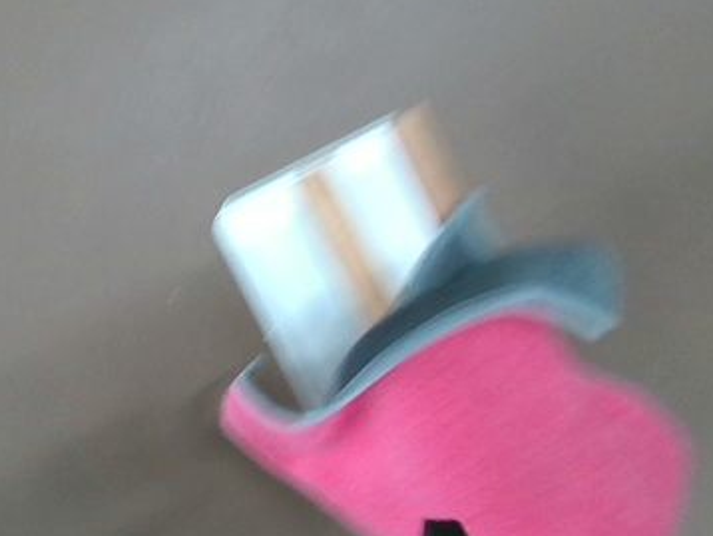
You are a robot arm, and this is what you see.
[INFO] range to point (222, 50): 14.2 in
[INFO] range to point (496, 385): 12.7 in
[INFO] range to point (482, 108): 15.2 in
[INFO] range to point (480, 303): 12.6 in
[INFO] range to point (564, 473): 13.0 in
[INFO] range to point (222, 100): 14.3 in
